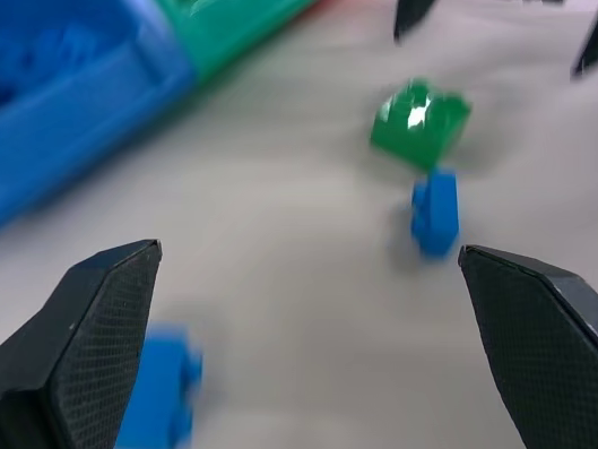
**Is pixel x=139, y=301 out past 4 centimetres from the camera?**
Yes.

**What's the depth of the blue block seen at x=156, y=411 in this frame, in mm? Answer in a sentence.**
The estimated depth of the blue block seen at x=156, y=411 from the camera is 113 millimetres.

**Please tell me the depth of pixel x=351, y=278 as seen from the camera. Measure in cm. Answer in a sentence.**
Pixel x=351, y=278 appears at a camera distance of 16.0 centimetres.

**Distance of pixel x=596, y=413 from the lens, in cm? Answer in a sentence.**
The range from the camera to pixel x=596, y=413 is 6.3 centimetres.

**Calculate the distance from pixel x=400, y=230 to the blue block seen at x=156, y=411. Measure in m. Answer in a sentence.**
The actual distance between pixel x=400, y=230 and the blue block seen at x=156, y=411 is close to 0.109 metres.

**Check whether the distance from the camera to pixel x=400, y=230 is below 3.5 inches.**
No.

